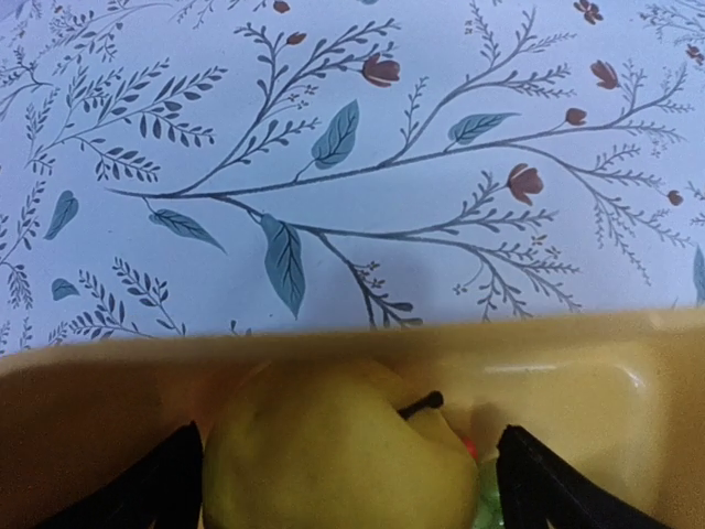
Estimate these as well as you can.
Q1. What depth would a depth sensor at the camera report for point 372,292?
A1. about 13.8 cm

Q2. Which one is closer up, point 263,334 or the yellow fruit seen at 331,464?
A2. the yellow fruit seen at 331,464

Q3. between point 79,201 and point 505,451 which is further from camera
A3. point 79,201

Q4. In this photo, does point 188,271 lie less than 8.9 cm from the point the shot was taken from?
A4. no

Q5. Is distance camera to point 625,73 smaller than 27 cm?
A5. yes

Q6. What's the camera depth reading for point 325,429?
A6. about 8.0 cm

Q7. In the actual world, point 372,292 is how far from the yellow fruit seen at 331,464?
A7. about 7.2 cm

